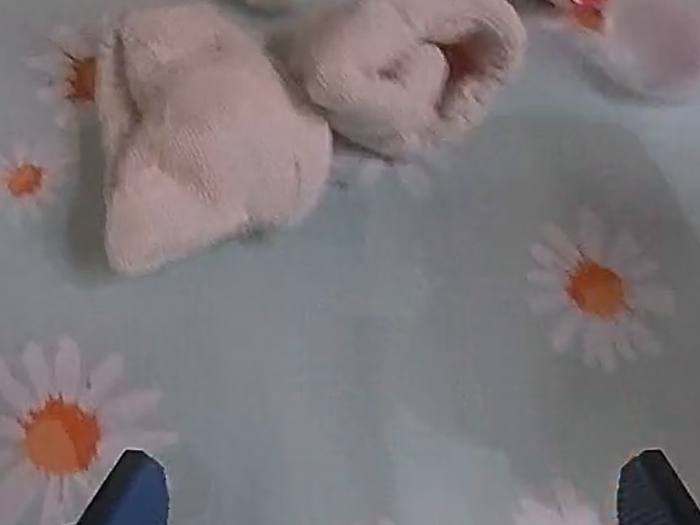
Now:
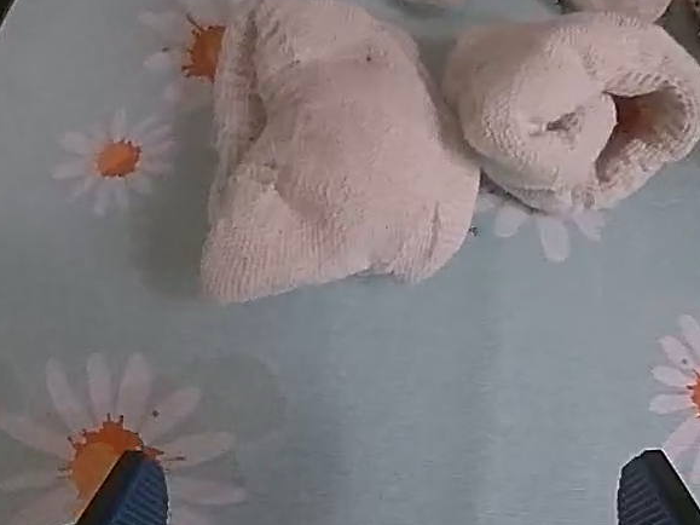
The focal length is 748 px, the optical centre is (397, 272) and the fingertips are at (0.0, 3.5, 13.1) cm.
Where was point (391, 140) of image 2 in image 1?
[248, 111]
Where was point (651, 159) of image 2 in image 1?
[483, 91]
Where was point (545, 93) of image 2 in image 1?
[370, 45]
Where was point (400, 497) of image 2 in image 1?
[319, 418]
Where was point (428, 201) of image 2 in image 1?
[289, 155]
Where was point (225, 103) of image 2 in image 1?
[106, 113]
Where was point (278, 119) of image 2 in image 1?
[151, 110]
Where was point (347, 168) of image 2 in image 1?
[215, 139]
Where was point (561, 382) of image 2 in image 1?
[442, 297]
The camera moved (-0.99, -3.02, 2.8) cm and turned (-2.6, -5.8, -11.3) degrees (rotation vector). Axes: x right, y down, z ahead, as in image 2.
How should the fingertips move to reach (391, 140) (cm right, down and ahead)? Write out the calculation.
Match in image 1: (248, 111)
Lens distortion: too large to triangulate
Depth by eye ≈ 18.2 cm
Right of the camera = (x − centre x) × depth ÷ focal length = (391 − 397) × 18.2 ÷ 748 = -0.1 cm
Down from the camera = (y − centre y) × depth ÷ focal length = (140 − 272) × 18.2 ÷ 748 = -3.2 cm
From the fingertips = (right, down, depth) − fingertips = (-0.1, -3.2, 18.2) − (0.0, 3.5, 13.1) = (-0.1, -6.7, 5.1) cm
Between the fingers? no
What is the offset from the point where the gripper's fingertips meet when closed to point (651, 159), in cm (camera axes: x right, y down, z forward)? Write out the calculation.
Match in image 1: (483, 91)
Lens distortion: small
With the camera's turn undone = (483, 91) rotated by (2.6, 5.8, 11.3) degrees = (600, 80)
Disparity in y = 80 − 159 = -79 px
Pixels from centre = 80 − 272 = -192 px
Depth = (focal length × move down − pixels from centre × move ahead) ÷ disparity = (748 × (-3.02) − (-192) × 2.8) ÷ (-79) = (-2258.96 − (-537.6)) ÷ (-79) = -1721.36 ÷ (-79) = 21.8 cm
Right of the camera ≈ 7.8 cm
Down from the camera ≈ -3.5 cm
From the fingertips = (right, down, depth) − fingertips = (7.8, -3.5, 21.8) − (0.0, 3.5, 13.1) = (7.8, -7.0, 8.7) cm
Between the fingers? no
